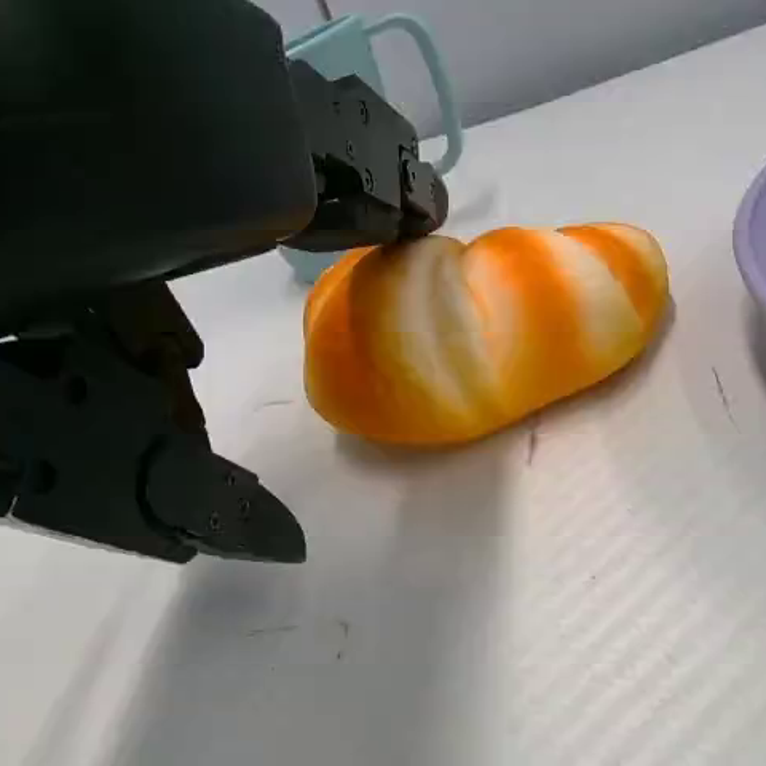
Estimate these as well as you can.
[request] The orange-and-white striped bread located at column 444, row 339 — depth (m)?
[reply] 0.155
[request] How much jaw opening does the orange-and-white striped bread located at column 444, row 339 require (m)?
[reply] 0.050
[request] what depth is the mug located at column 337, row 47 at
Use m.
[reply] 0.243
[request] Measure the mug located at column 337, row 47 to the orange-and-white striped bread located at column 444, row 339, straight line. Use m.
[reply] 0.151
